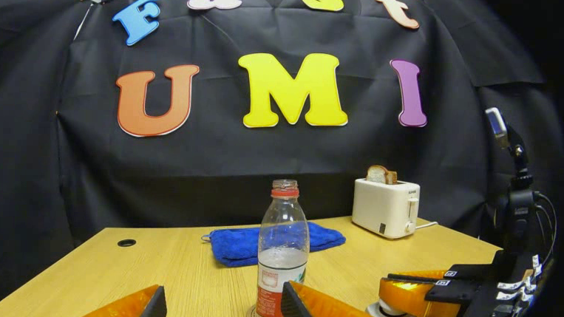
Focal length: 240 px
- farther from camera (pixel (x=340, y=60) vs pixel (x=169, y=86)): pixel (x=340, y=60)
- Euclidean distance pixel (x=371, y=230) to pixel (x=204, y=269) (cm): 50.7
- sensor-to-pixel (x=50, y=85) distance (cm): 46.1
